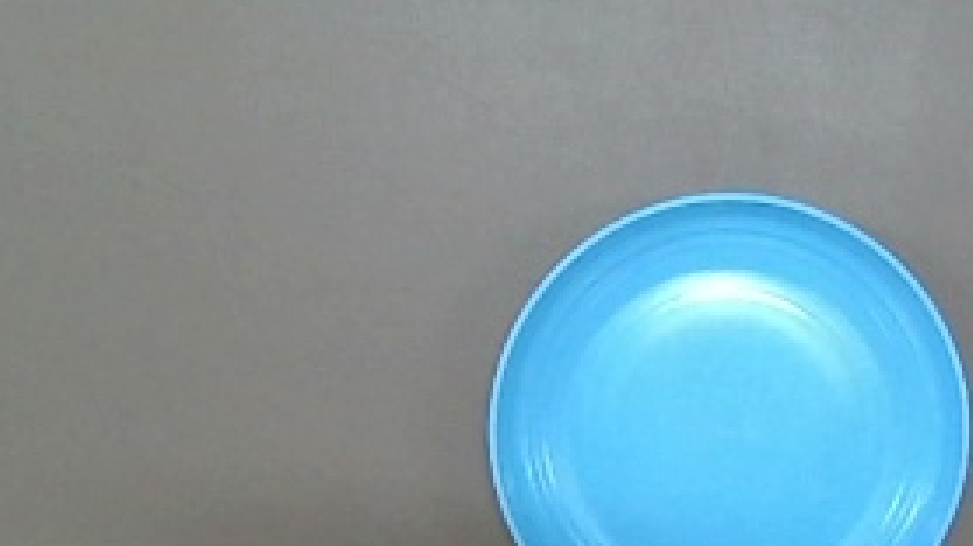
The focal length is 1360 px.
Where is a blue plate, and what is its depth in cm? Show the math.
Position in the image: (729, 393)
Opposite edges: (491, 430), (967, 430)
Apparent span = 967 - 491 = 476 px
True span ~ 19.7 cm
Distance = focal length * true span / apparent span = 1360 * 19.7 / 476 = 56.3 cm
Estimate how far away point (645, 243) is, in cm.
55.7
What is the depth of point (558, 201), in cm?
56.8
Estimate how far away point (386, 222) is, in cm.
56.9
